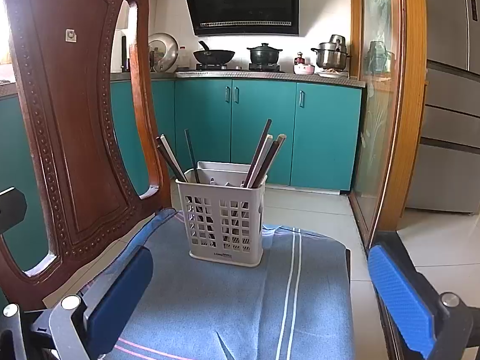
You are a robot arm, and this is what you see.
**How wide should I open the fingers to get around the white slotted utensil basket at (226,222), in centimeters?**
About 13.5 centimeters

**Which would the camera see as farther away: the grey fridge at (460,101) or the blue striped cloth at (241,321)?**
The grey fridge

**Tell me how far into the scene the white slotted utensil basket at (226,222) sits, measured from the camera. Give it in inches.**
About 16.4 inches

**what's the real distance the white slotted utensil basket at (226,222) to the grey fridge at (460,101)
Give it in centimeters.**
About 165.6 centimeters

